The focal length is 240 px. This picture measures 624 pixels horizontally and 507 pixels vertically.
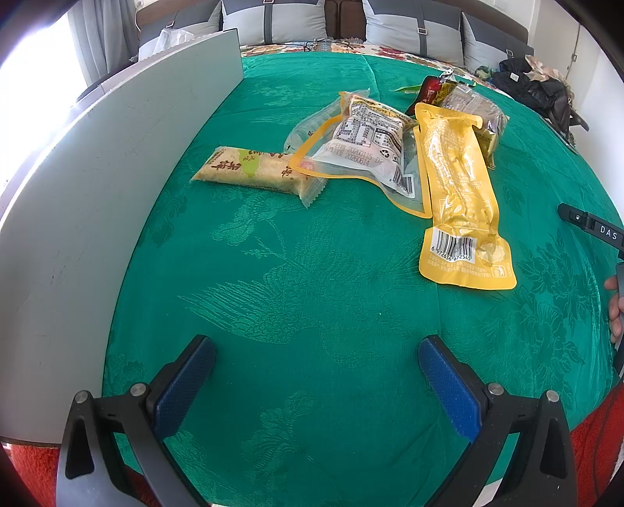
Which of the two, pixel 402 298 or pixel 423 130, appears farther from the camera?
pixel 423 130

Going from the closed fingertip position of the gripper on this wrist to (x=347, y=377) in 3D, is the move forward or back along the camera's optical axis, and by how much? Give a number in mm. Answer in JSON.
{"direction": "back", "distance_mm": 26}

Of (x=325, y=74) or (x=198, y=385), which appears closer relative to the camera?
(x=198, y=385)

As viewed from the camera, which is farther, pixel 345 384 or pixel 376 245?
pixel 376 245

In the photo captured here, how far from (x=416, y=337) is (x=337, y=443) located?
0.216 feet

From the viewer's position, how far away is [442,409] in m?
0.093

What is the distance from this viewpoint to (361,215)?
14.8 cm

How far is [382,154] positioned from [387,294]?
10.0cm

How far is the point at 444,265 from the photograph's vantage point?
0.125m

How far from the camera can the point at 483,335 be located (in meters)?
0.109

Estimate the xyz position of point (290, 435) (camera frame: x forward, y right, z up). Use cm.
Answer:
(9.1, -1.1, -7.7)

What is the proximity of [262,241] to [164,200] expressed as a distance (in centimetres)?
10.1

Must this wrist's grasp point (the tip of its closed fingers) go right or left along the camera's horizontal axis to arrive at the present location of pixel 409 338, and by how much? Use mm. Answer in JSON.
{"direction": "right", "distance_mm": 49}

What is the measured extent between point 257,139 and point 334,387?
0.207 m

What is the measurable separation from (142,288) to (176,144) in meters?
0.141

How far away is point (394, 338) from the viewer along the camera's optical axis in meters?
0.112

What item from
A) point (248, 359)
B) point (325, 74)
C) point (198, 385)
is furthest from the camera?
point (325, 74)

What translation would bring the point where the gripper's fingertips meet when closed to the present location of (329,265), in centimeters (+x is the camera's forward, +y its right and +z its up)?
(0.1, 0.9, 3.7)

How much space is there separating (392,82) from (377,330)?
379 mm

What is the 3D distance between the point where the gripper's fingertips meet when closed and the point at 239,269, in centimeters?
5.4

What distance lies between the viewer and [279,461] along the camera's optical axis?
0.084 metres

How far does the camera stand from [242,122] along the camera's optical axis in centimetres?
21.3

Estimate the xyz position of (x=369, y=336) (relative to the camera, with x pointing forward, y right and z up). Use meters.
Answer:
(0.113, 0.027, -0.033)

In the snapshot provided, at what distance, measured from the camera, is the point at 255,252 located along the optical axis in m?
0.136

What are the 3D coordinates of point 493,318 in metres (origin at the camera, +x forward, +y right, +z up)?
(0.114, 0.108, -0.030)

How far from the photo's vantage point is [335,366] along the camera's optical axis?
107mm

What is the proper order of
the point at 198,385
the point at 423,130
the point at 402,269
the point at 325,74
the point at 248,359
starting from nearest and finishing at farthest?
the point at 198,385
the point at 248,359
the point at 402,269
the point at 423,130
the point at 325,74
